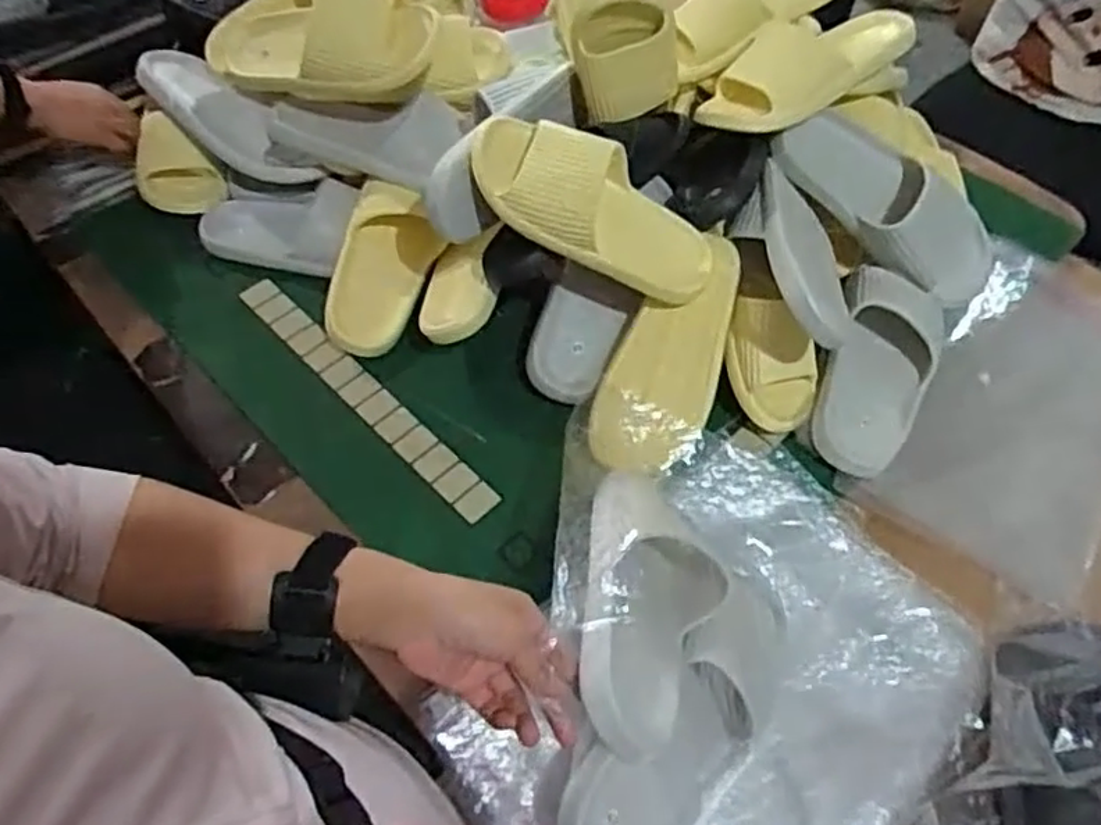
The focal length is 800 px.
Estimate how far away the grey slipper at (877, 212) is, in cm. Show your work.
Edge pixels: (775, 136), (989, 277)
True size across the view ~ 27.2 cm
Apparent size = sqrt((989 - 775)**2 + (277 - 136)**2) = 256 px
Depth = focal length * true size / apparent size = 800 * 27.2 / 256 = 85.0 cm
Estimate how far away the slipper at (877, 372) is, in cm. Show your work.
Edge pixels: (903, 277), (850, 476)
True size across the view ~ 21.0 cm
Apparent size = sqrt((903 - 850)**2 + (476 - 277)**2) = 206 px
Depth = focal length * true size / apparent size = 800 * 21.0 / 206 = 81.6 cm
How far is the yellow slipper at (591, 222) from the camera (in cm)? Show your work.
Edge pixels: (473, 144), (712, 258)
True size across the view ~ 24.6 cm
Apparent size = sqrt((712 - 473)**2 + (258 - 144)**2) = 265 px
Depth = focal length * true size / apparent size = 800 * 24.6 / 265 = 74.3 cm
